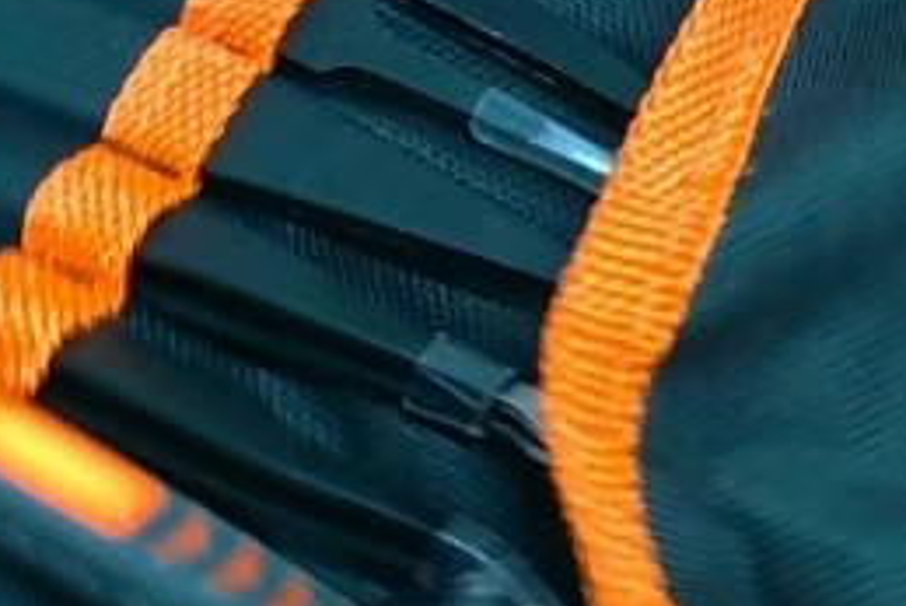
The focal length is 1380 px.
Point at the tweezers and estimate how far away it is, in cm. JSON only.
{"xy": [519, 148], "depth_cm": 12.8}
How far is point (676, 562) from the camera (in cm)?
11.3
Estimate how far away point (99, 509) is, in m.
0.109
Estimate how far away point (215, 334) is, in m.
0.122
